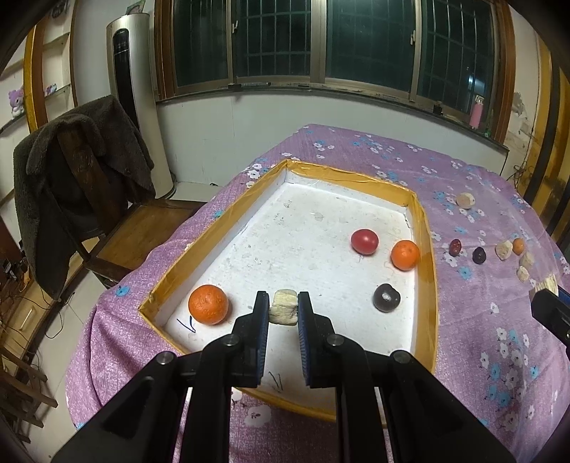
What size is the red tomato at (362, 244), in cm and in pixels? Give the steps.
Physical span ~ 3.0 cm
Opposite edges: (358, 254), (370, 229)
Span in the image = sqrt((370 - 358)**2 + (254 - 229)**2) = 28 px
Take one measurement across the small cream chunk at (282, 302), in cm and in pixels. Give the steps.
Physical span ~ 2.1 cm
Opposite edges: (282, 325), (283, 288)
Span in the image = sqrt((283 - 282)**2 + (325 - 288)**2) = 37 px
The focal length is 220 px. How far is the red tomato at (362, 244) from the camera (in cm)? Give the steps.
Depth = focal length * physical span / span in the image = 220 * 3.0 / 28 = 23.6 cm
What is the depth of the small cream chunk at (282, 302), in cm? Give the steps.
Depth = focal length * physical span / span in the image = 220 * 2.1 / 37 = 12.5 cm
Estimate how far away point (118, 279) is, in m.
0.526
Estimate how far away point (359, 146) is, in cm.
48.7
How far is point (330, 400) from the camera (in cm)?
13.0
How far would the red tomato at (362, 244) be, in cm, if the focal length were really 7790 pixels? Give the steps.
Depth = focal length * physical span / span in the image = 7790 * 3.0 / 28 = 834.6 cm
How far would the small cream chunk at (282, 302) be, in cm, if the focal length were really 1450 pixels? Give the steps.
Depth = focal length * physical span / span in the image = 1450 * 2.1 / 37 = 82.3 cm
